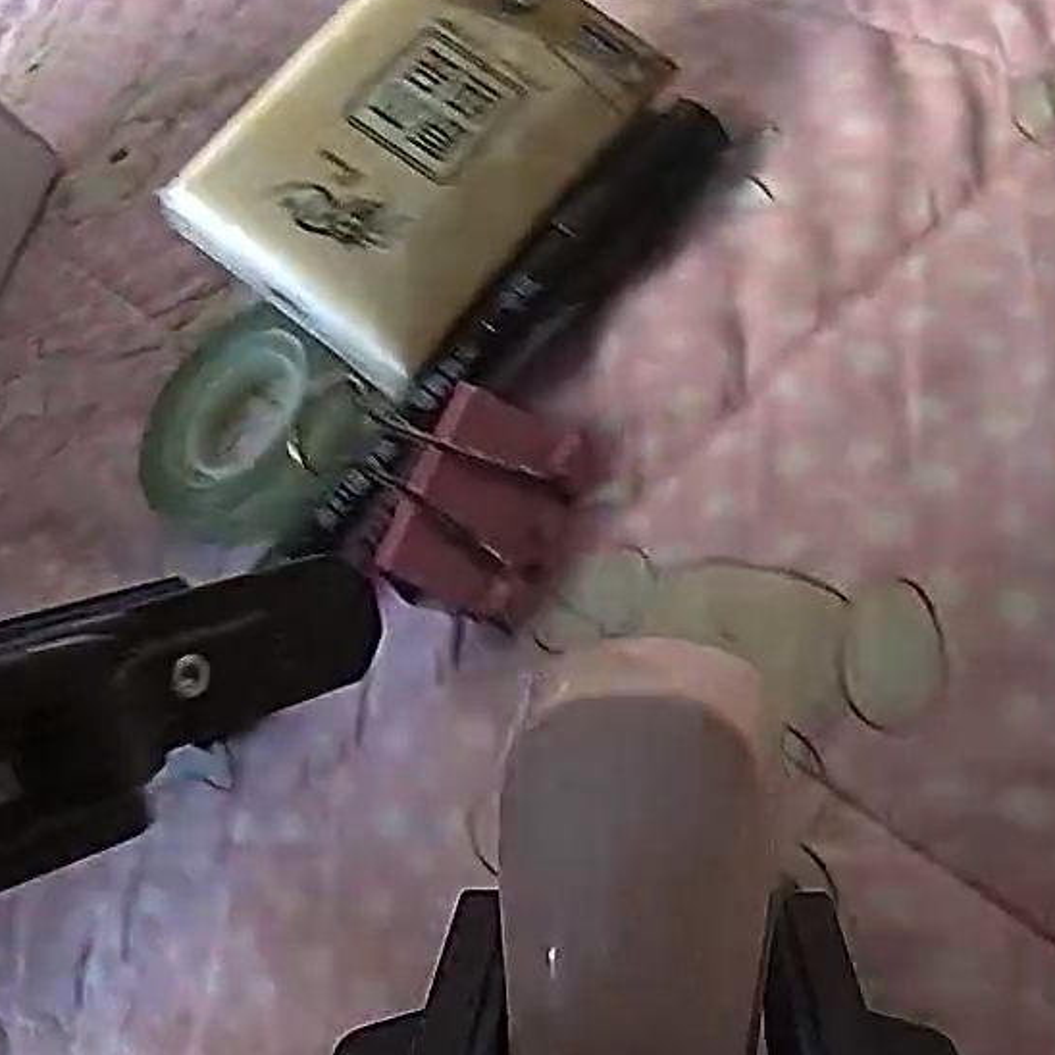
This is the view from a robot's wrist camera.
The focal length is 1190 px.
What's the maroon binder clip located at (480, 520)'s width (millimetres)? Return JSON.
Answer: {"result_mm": 29}
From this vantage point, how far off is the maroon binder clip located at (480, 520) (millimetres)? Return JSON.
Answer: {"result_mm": 171}
